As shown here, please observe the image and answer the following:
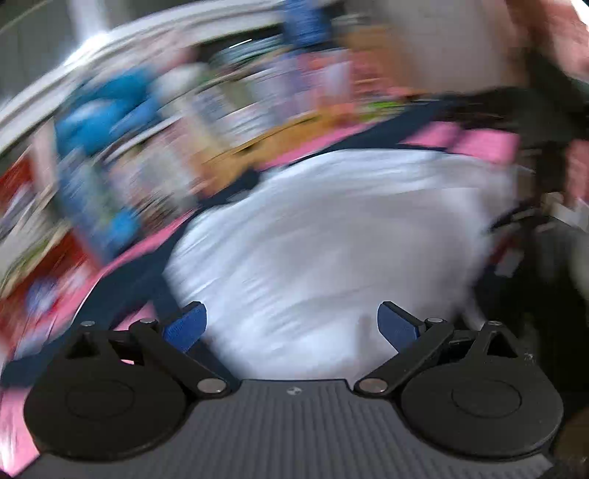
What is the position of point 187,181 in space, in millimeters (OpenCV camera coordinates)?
(-278, -149, 670)

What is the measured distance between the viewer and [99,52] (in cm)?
52.3

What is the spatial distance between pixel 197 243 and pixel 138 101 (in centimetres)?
45.5

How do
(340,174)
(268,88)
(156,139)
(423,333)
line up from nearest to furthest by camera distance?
1. (423,333)
2. (340,174)
3. (156,139)
4. (268,88)

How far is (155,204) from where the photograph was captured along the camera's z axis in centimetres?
62.6

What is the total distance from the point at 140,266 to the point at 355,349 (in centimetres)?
37.9

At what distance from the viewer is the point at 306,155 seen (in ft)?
2.028

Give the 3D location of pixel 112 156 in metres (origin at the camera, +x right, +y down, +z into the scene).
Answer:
(-0.435, -0.195, 0.536)

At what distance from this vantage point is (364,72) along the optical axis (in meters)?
0.677

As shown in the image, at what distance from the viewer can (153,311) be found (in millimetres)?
278

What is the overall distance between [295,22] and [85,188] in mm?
819

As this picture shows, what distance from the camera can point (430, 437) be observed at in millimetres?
38

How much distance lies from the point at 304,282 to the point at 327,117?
2.463ft

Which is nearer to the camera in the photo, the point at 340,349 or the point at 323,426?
the point at 323,426

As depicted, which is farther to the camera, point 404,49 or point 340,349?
point 404,49

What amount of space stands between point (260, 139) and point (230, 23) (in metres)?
0.527

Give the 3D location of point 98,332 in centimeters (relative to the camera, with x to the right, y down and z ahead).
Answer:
(-7.3, 3.5, 8.0)

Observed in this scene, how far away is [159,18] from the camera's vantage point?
0.591 meters

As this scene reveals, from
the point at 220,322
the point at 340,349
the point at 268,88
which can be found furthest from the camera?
the point at 268,88

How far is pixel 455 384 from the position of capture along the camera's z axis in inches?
2.04

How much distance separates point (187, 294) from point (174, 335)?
0.188 m

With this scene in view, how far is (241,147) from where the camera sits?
2.308ft

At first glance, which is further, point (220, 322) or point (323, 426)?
point (220, 322)
